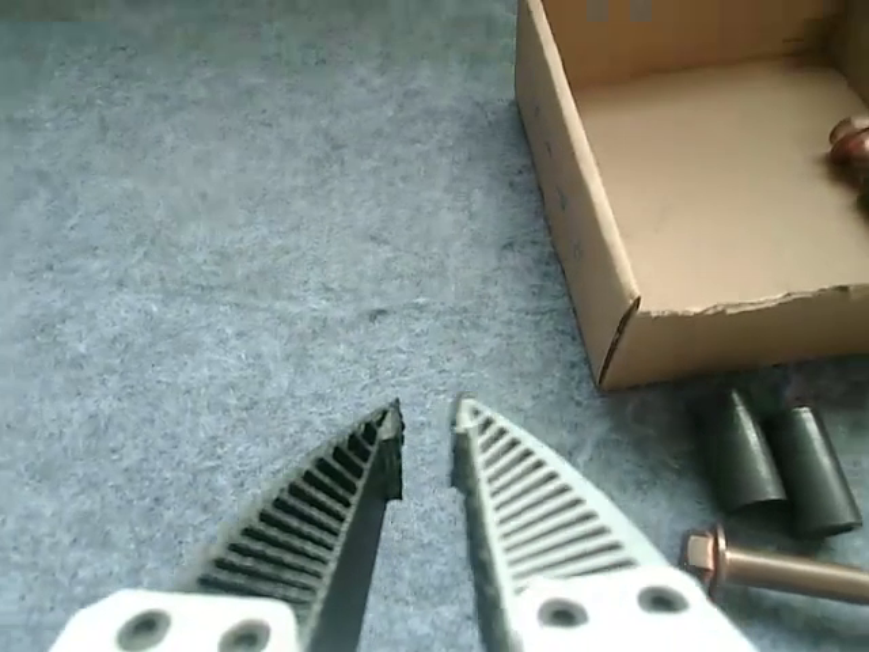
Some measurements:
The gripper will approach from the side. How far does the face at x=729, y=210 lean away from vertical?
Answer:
90°
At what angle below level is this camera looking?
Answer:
59°
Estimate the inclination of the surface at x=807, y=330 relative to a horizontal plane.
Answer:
86°
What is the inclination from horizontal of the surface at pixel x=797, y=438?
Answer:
14°
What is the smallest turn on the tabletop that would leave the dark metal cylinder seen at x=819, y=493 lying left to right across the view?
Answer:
86°
